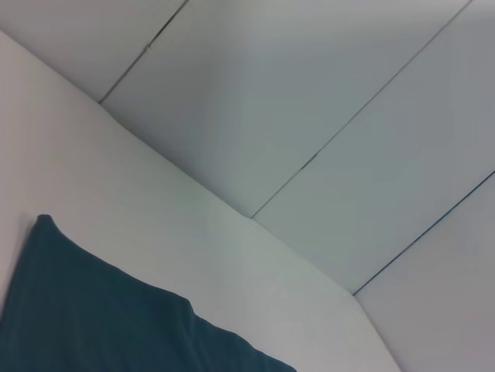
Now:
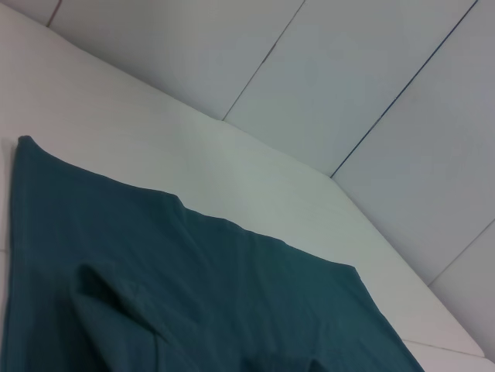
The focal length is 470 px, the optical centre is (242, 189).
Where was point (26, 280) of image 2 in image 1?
out of view
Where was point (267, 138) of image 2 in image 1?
[294, 243]
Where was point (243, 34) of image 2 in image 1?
[286, 140]
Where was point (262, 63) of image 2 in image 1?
[300, 169]
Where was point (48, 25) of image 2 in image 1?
[100, 102]
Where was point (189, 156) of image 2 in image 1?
[211, 254]
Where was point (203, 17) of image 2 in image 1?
[250, 118]
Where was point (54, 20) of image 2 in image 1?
[108, 98]
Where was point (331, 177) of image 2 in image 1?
[354, 295]
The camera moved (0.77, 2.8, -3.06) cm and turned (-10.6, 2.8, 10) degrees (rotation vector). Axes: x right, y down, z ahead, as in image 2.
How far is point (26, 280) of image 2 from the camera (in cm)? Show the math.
Match in image 1: out of view, so can't triangulate
Depth by eye ≈ 33.3 cm
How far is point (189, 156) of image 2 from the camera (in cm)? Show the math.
Match in image 1: (211, 254)
Lens distortion: small
Without the rotation = (211, 254) rotated by (10.6, -2.8, -10) degrees = (192, 173)
Parallax in y = 173 - 156 = 17 px
Pixels from centre = 173 - 189 = -16 px
Depth = (focal length * move down - pixels from centre * move ahead) / parallax = (470 * 2.8 - (-16) * (-3.06)) / 17 = (1316 - 48.96) / 17 = 1267.04 / 17 = 74.5 cm
